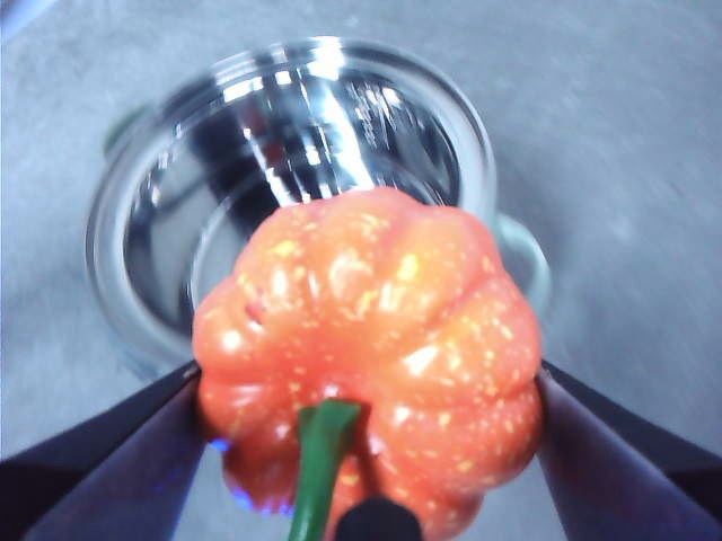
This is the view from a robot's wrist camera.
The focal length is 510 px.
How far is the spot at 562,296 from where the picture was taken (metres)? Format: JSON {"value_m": 0.379}
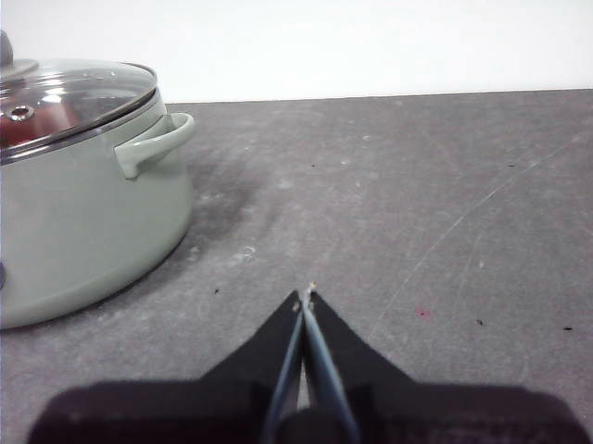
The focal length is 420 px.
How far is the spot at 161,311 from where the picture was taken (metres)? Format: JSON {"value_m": 0.322}
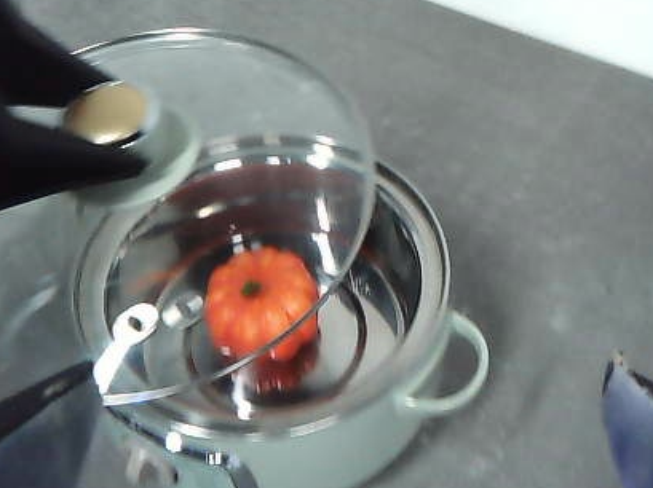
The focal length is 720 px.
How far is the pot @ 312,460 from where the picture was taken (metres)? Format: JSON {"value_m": 0.421}
